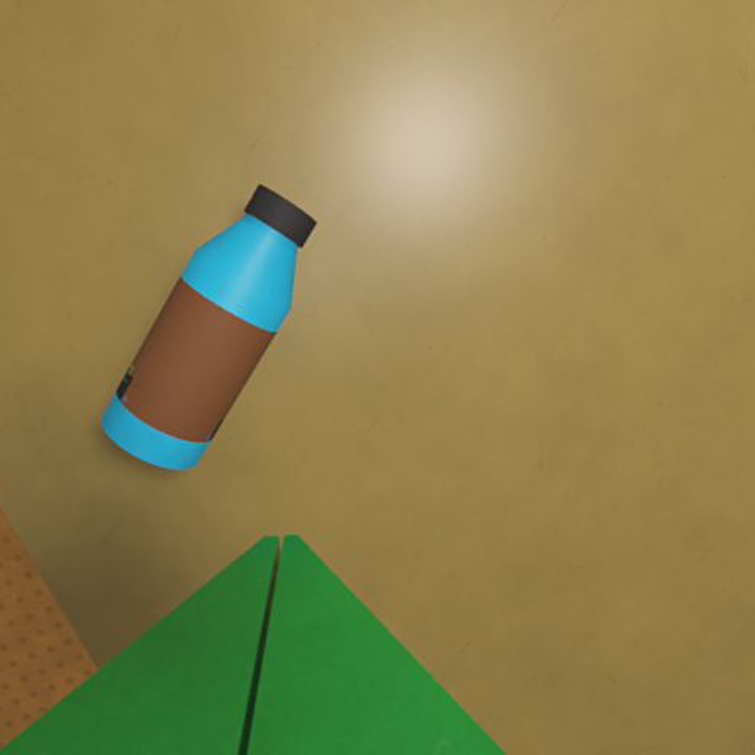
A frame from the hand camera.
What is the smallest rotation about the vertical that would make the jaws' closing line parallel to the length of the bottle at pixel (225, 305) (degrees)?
57
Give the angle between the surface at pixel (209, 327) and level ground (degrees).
0
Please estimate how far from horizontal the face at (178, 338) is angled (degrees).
22
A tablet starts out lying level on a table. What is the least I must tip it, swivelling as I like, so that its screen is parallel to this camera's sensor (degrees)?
14
